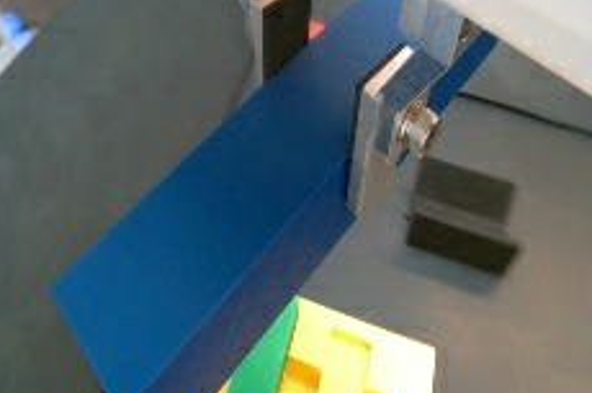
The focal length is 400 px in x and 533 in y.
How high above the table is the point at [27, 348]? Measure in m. Around 0.071 meters
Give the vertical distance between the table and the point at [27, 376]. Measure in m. Around 0.062 meters
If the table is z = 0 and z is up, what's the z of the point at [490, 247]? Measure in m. Around 0.035 meters
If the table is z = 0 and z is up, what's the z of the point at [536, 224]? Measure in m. Around 0.000 meters
